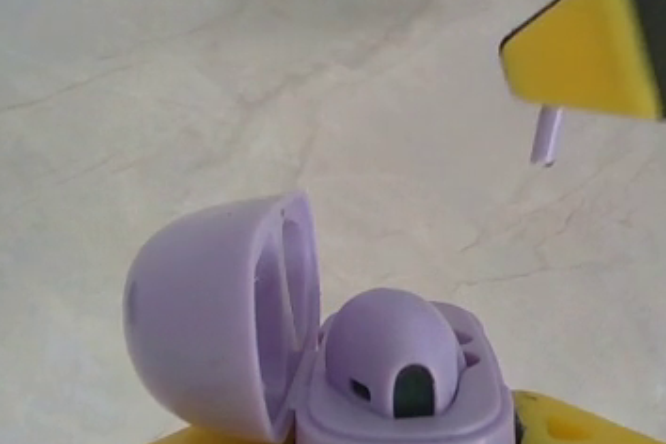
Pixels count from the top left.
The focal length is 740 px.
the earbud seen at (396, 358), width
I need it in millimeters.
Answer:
13 millimeters.
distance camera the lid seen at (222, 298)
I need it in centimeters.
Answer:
6.0 centimeters.
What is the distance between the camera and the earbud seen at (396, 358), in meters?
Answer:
0.062 meters.
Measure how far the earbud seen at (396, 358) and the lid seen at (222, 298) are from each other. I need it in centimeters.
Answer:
1.5 centimeters.
